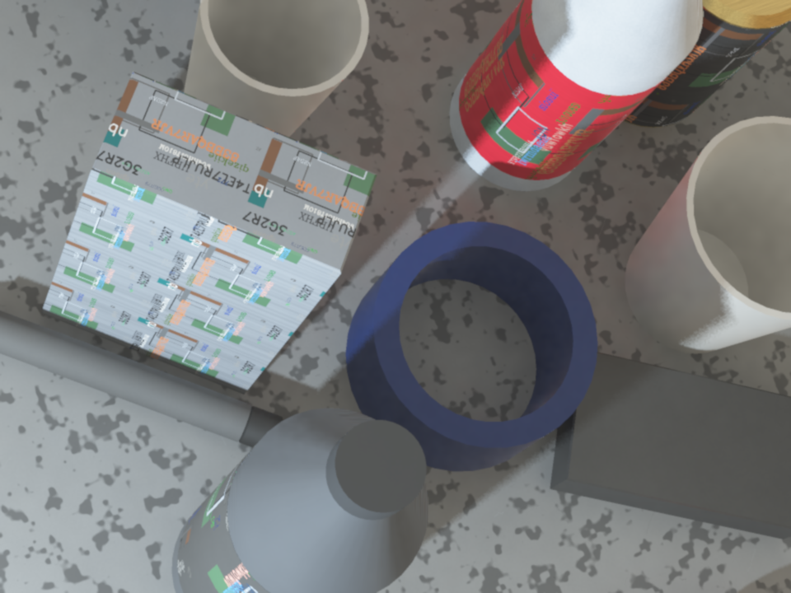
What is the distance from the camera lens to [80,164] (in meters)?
0.86

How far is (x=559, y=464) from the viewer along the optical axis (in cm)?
86.4

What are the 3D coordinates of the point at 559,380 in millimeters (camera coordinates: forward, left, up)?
(841, -69, -36)

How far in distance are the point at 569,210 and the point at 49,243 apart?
0.776ft

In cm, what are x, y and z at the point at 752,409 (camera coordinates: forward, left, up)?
(88.3, -15.8, -5.0)

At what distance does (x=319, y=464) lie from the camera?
65.5 cm

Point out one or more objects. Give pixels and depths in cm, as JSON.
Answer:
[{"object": "box", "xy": [203, 235], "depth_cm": 69.3}]

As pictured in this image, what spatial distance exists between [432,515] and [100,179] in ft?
0.82

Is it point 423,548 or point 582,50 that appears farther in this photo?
point 423,548

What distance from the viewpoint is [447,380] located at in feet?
2.86

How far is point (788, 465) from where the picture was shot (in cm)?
88.0

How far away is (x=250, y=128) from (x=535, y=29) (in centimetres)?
16.0

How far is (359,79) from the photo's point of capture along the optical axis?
903 millimetres

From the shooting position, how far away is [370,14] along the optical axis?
0.91m

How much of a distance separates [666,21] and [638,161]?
169 mm

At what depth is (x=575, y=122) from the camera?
82.9 cm

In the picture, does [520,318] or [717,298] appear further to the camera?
[520,318]

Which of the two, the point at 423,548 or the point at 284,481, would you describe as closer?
the point at 284,481
